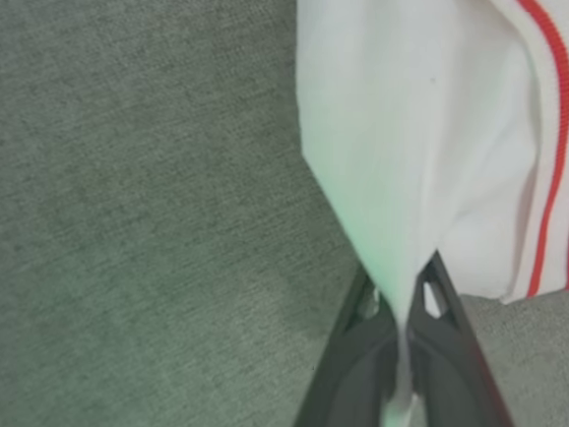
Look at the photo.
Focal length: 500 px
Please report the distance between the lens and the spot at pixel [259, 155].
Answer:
Approximately 153 millimeters
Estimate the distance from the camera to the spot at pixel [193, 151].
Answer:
Approximately 150 millimeters
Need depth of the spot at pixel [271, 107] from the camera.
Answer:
Approximately 152 millimeters
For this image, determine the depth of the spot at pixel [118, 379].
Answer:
Approximately 153 millimeters
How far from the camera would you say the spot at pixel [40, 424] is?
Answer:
Approximately 152 millimeters
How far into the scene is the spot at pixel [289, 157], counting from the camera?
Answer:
Approximately 154 millimeters
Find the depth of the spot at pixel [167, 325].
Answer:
Approximately 154 millimeters
